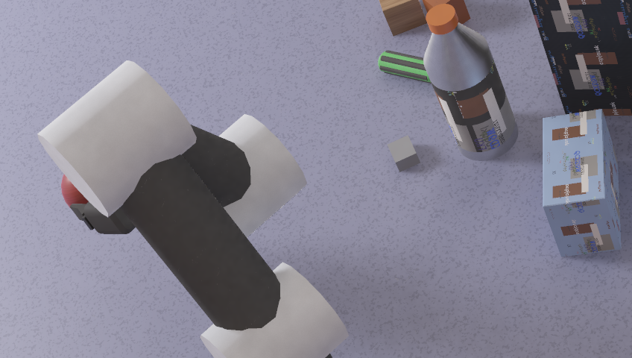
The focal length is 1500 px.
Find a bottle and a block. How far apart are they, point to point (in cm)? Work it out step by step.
Bottle: at (468, 87), depth ~ 151.4 cm
Block: at (403, 154), depth ~ 162.1 cm
Offset in the image plane ~ 8.8 cm
Depth offset = 162.1 - 151.4 = 10.7 cm
Total distance = sqrt(offset in the image plane**2 + depth offset**2) = sqrt(8.8**2 + 10.7**2) = 13.9 cm
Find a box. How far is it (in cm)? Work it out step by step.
Position in the image: (580, 183)
Edges: (577, 113), (583, 254)
Size in the image = sqrt((583 - 577)**2 + (254 - 113)**2) = 141 px
Physical size ~ 13.9 cm
Depth = focal length * physical size / size in the image = 1500 * 13.9 / 141 = 147.9 cm
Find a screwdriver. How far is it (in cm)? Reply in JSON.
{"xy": [403, 66], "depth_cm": 169.9}
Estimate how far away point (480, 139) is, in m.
1.571
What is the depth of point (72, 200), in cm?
156.7
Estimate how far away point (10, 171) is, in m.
1.847
